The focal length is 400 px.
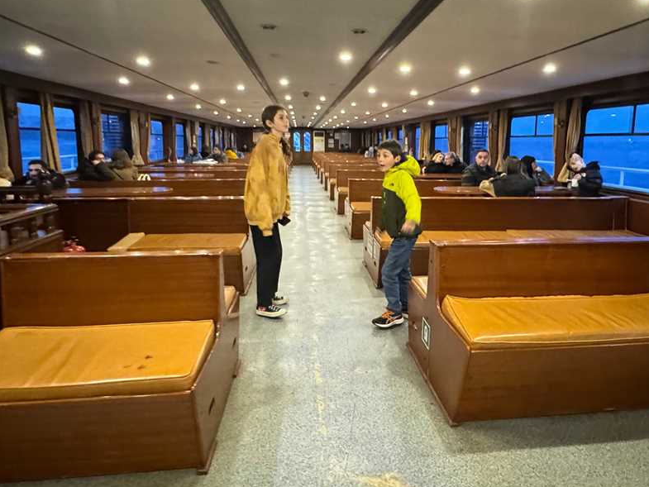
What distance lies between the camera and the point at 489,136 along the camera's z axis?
9.12m

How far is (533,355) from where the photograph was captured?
6.32ft

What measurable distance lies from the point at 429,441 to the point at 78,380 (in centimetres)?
157

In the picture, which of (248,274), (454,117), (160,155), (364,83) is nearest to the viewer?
(248,274)

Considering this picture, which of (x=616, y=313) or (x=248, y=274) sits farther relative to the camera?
(x=248, y=274)

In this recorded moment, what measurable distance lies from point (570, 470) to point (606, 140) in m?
53.6

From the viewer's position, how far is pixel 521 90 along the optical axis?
690 centimetres

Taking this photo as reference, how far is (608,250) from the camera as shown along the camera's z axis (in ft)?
7.70

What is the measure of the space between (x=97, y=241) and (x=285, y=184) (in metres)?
2.29

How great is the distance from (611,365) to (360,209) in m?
4.25

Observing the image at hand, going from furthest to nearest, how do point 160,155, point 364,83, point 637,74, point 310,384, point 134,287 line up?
point 160,155 > point 364,83 > point 637,74 > point 310,384 > point 134,287

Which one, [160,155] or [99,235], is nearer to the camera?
[99,235]

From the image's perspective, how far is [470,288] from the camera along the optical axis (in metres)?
2.35

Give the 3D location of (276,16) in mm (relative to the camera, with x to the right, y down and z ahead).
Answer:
(-420, -2101, 3507)

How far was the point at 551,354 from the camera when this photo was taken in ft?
6.31

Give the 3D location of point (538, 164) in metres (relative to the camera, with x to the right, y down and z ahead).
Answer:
(3.85, -1.44, 6.66)

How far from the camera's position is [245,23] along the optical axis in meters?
3.77

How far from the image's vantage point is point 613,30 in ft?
10.7

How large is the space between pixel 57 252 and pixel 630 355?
3.11m

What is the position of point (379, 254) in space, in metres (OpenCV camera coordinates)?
(0.57, 0.08, 3.96)

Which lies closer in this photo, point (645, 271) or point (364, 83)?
point (645, 271)

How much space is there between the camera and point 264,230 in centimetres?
306

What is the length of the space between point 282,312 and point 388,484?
1.79 meters
